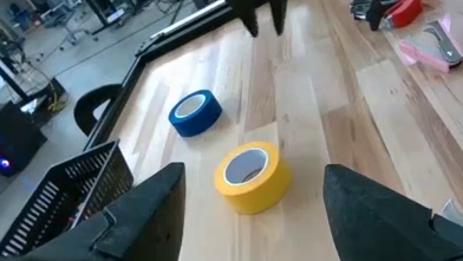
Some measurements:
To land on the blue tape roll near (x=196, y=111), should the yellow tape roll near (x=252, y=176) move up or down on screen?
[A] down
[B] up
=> B
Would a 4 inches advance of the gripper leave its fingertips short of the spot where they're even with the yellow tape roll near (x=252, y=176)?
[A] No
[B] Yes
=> B
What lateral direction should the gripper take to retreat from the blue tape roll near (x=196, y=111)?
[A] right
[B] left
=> A
